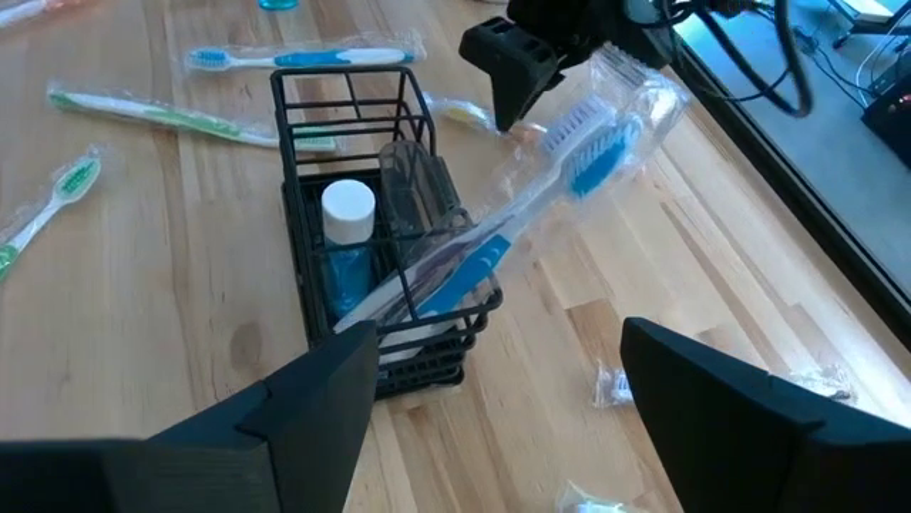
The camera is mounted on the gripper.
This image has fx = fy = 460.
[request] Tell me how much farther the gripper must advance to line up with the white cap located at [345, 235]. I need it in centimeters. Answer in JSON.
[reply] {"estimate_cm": 9.4}
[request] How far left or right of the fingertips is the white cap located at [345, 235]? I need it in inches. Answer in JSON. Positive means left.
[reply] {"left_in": 2.5}
